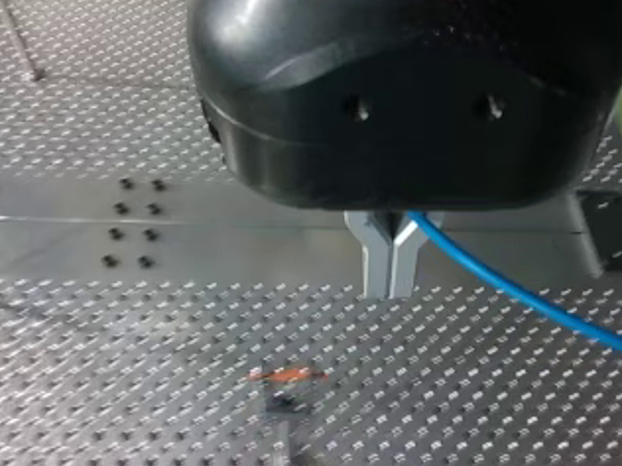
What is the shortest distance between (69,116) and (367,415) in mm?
437

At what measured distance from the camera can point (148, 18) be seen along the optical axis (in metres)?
0.750

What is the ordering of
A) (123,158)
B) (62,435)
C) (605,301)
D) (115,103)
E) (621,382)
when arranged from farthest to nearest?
(115,103) → (123,158) → (605,301) → (621,382) → (62,435)

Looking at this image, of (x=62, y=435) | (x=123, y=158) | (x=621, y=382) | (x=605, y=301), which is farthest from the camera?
(x=123, y=158)

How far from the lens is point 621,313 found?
20.76 inches

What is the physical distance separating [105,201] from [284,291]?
197 mm

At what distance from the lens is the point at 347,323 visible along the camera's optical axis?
511mm

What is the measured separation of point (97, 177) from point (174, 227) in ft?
0.325

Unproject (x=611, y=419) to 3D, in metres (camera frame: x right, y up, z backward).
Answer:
(0.240, -0.149, -0.466)

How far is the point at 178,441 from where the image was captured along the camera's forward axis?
449 millimetres

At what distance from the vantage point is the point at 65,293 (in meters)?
0.521

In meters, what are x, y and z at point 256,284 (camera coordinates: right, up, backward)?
(-0.048, -0.045, -0.532)

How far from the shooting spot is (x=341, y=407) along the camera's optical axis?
0.467 meters

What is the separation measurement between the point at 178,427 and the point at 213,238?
0.176 m

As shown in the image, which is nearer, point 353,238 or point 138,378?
point 138,378

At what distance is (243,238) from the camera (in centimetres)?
56.1

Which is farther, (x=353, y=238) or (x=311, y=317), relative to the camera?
(x=353, y=238)

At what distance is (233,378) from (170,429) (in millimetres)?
59

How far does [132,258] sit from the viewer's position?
1.782ft

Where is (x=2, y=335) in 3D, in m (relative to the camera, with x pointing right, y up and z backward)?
(-0.248, -0.083, -0.497)

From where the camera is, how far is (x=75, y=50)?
0.709 m

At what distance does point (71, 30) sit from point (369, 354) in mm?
530
